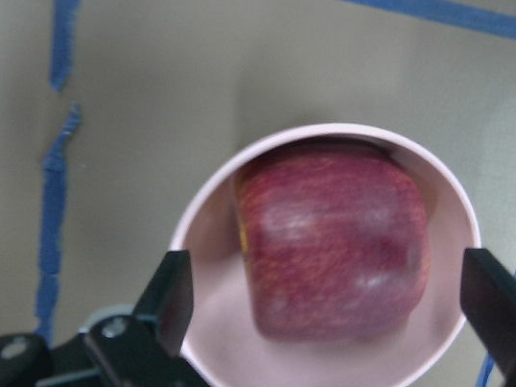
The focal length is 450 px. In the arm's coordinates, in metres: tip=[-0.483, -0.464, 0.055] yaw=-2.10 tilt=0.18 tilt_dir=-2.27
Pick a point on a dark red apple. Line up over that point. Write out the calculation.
Dark red apple: at (333, 253)
Where the gripper would land: (324, 263)
Gap right in the image ≈ 0.001 m
Gap up in the image ≈ 0.005 m
Image right, in the arm's axes = (cos(yaw), sin(yaw)) = (cos(-2.10), sin(-2.10)) = (-0.505, -0.863)
Image up, in the arm's axes = (-sin(yaw), cos(yaw)) = (0.863, -0.505)
Move = gap right × image right + gap up × image up = 0.001 × (-0.505, -0.863) + 0.005 × (0.863, -0.505) = (0.004, -0.003) m
Target = tip + move = (-0.483, -0.464) + (0.004, -0.003) = (-0.479, -0.467) m
Distance to move = √(0.004² + (-0.003)²) = 0.005 m
Lined up before the move (within 0.02 m)? 0.005 < 0.02, so yes
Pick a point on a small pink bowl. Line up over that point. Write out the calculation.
Small pink bowl: at (209, 215)
Where the gripper would land: (324, 263)
Gap right in the image ≈ -0.041 m
Gap up in the image ≈ 0.012 m
Image right, in the arm's axes = (cos(yaw), sin(yaw)) = (cos(-2.10), sin(-2.10)) = (-0.505, -0.863)
Image up, in the arm's axes = (-sin(yaw), cos(yaw)) = (0.863, -0.505)
Move = gap right × image right + gap up × image up = -0.041 × (-0.505, -0.863) + 0.012 × (0.863, -0.505) = (0.031, 0.029) m
Target = tip + move = (-0.483, -0.464) + (0.031, 0.029) = (-0.452, -0.435) m
Distance to move = √(0.031² + 0.029²) = 0.042 m
Lined up before the move (within 0.02 m)? 0.042 ≥ 0.02, so no
